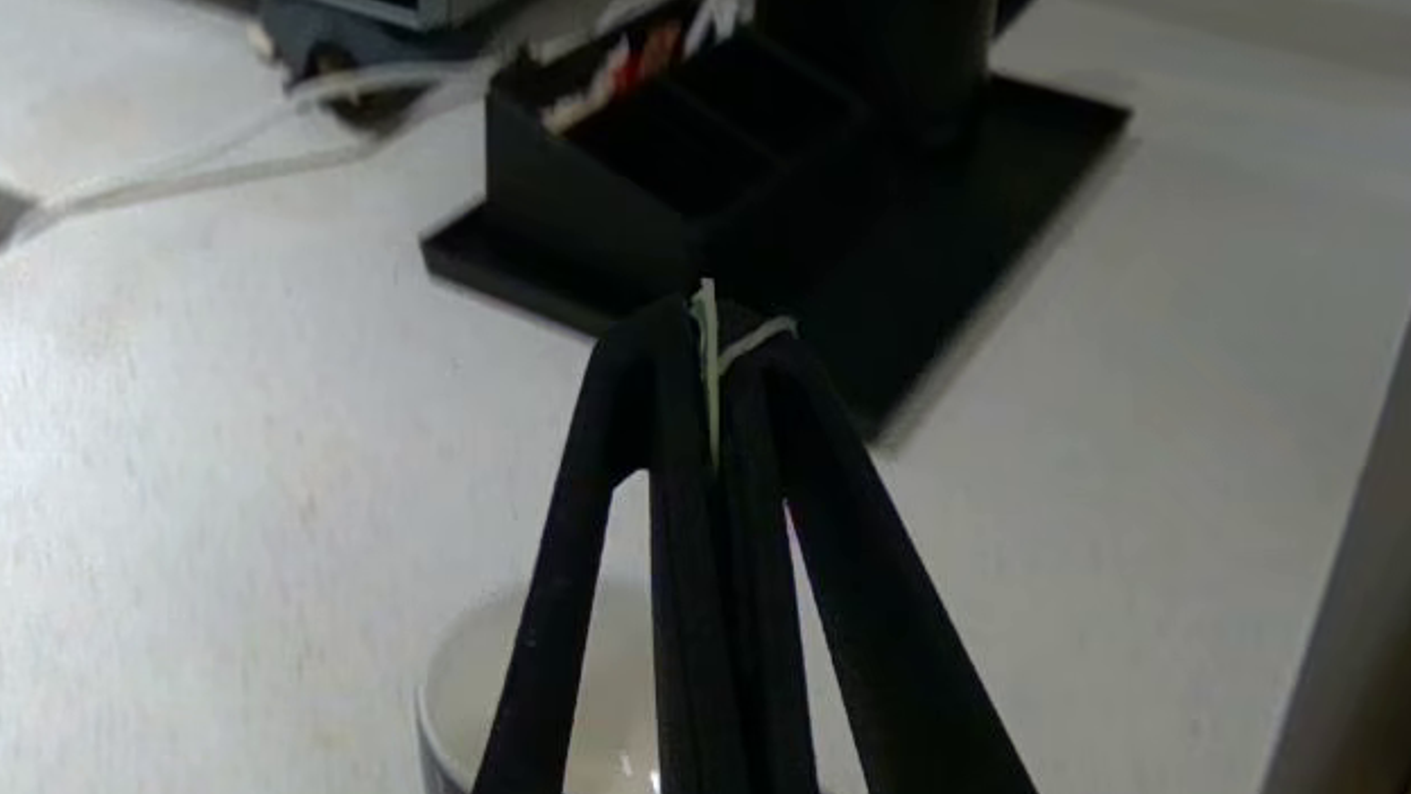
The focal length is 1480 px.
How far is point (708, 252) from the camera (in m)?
0.629
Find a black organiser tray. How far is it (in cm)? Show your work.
Pixel: (878, 234)
Edges: (493, 88), (1004, 275)
Span in the image = √((1004 - 493)² + (275 - 88)²) = 544 px
Real span ≈ 26.1 cm
Distance from the camera = focal length × real span / span in the image = 1480 × 26.1 / 544 = 71.0 cm
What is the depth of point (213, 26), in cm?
93.2
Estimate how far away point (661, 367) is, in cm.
11.5
